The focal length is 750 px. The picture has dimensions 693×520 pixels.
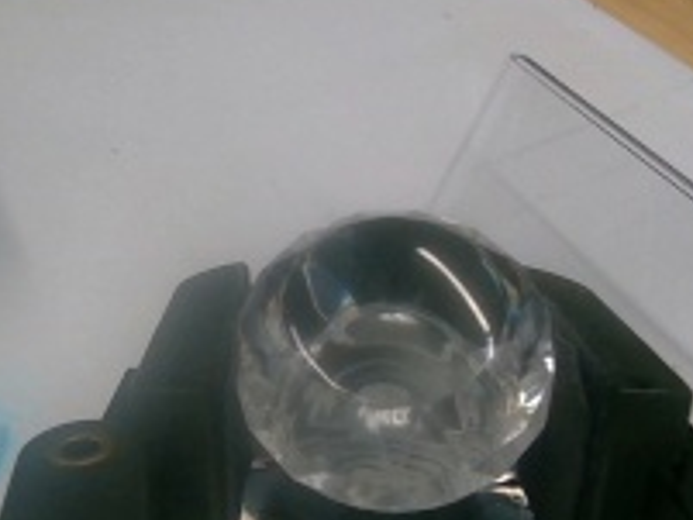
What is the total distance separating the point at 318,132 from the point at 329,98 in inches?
1.06

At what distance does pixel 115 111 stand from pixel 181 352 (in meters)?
0.294

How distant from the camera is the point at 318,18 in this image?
41.5 cm

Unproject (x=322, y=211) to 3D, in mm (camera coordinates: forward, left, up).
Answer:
(314, 10, 20)

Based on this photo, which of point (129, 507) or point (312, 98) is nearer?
point (129, 507)

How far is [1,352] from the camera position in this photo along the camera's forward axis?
0.257 metres

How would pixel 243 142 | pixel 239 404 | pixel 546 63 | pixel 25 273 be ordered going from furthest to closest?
pixel 546 63 > pixel 243 142 > pixel 25 273 > pixel 239 404

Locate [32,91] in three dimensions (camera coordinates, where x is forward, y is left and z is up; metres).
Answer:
(0.358, 0.151, 0.081)

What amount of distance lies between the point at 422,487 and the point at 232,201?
24.8 cm

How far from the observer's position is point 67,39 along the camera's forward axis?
0.389 meters

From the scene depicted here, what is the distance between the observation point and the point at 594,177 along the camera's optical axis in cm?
22.2

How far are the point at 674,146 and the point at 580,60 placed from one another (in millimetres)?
74

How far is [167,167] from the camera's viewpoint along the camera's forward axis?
32.7cm

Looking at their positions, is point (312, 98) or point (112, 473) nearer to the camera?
point (112, 473)

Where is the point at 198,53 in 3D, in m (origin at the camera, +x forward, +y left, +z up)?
(0.387, 0.076, 0.105)

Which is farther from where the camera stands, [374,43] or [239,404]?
[374,43]

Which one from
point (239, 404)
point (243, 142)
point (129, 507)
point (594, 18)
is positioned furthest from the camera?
point (594, 18)

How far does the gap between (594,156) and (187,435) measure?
0.580ft

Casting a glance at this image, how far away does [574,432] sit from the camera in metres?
0.082

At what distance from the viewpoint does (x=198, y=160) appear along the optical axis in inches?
13.06

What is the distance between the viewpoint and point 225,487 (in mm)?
79

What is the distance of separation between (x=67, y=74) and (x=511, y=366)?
1.118 feet

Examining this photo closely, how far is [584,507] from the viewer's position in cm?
7.9
